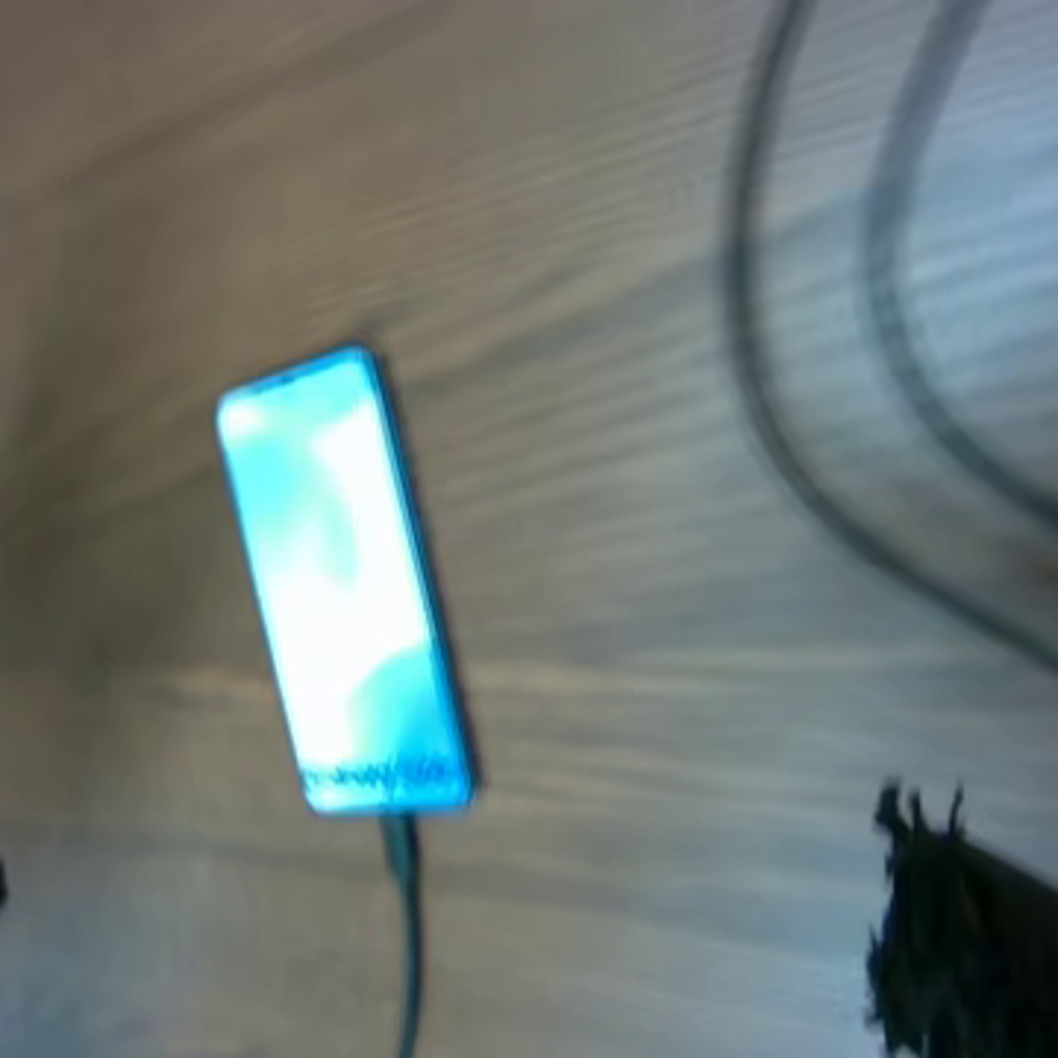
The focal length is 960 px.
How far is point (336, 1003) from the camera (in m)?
0.37
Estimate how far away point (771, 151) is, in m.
0.25
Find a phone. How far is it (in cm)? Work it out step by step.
Position in the image: (307, 421)
Endpoints: (292, 368), (395, 808)
Span in pixels = √((395 - 292)² + (808 - 368)²) = 452 px
True span ≈ 15.8 cm
Distance from the camera = focal length × true span / span in pixels = 960 × 15.8 / 452 = 33.6 cm
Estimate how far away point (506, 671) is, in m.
0.32
